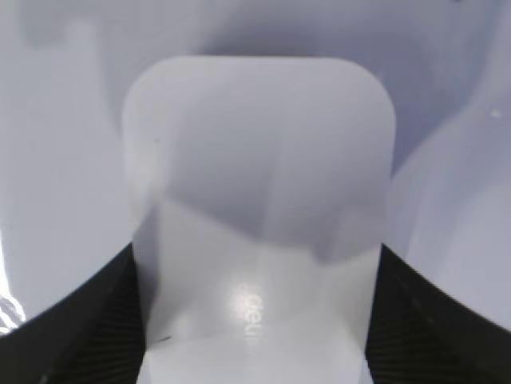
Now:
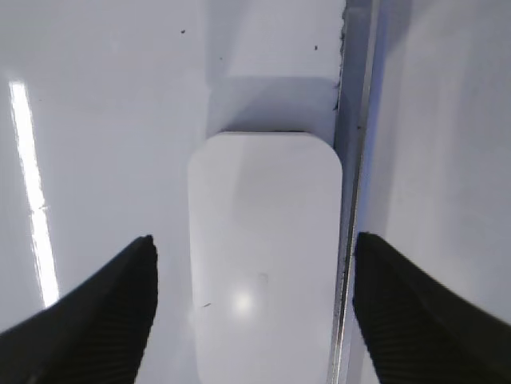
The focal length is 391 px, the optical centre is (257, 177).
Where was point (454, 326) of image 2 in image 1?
on the gripper
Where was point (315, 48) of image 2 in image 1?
out of view
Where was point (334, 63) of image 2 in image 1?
out of view
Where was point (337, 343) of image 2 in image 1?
out of view
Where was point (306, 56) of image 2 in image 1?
out of view
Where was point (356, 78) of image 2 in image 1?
out of view
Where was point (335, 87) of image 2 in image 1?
out of view
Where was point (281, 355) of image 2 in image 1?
out of view
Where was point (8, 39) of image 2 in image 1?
out of view
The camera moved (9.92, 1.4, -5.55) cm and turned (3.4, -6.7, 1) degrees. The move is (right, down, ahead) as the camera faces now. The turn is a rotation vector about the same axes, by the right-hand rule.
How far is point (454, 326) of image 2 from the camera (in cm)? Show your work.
Match in image 1: it moves with the camera, so can't triangulate
Estimated depth ≈ 7.3 cm
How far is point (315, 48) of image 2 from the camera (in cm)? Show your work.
Match in image 1: out of view, so can't triangulate
Estimated depth ≈ 16.3 cm
